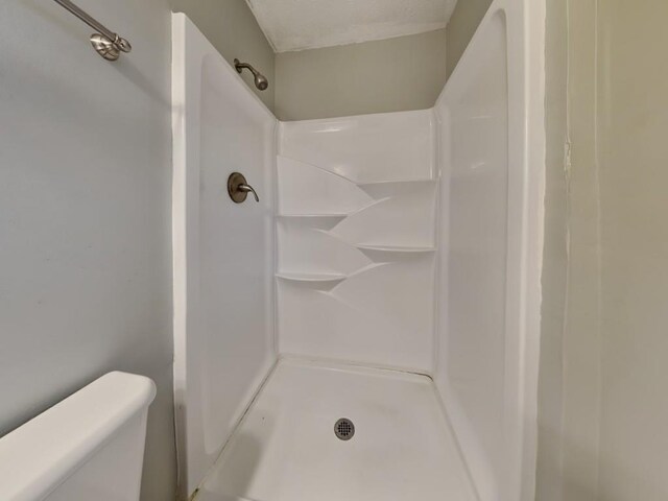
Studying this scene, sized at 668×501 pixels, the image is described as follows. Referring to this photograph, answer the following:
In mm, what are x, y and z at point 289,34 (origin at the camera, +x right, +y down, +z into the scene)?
(-253, -1228, 1363)

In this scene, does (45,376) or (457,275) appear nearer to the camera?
(45,376)

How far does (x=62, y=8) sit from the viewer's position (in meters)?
0.44

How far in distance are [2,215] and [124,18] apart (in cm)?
52

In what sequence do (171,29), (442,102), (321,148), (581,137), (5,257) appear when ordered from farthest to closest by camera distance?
(321,148), (442,102), (171,29), (581,137), (5,257)

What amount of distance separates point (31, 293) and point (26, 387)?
0.16m

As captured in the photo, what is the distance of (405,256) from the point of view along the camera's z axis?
1.29 metres

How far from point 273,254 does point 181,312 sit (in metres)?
0.72

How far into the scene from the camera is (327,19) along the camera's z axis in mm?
1255

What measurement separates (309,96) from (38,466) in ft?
5.63

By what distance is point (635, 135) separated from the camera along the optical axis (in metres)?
0.38

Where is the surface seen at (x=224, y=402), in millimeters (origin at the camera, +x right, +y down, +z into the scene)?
(-406, 565, 891)

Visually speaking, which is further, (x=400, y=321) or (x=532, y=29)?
(x=400, y=321)

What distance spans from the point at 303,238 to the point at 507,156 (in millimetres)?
1017

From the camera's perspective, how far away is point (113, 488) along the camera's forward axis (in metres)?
0.42

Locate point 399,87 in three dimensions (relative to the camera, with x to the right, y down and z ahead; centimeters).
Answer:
(38, -94, 138)

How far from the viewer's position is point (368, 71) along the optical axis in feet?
4.60

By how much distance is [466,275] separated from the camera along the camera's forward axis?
91 cm

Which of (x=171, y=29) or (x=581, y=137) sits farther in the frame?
(x=171, y=29)

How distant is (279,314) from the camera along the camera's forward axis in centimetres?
141

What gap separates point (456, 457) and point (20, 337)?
119cm

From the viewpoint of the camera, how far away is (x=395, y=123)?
4.15ft

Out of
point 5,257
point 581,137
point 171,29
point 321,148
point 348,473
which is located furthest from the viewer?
point 321,148
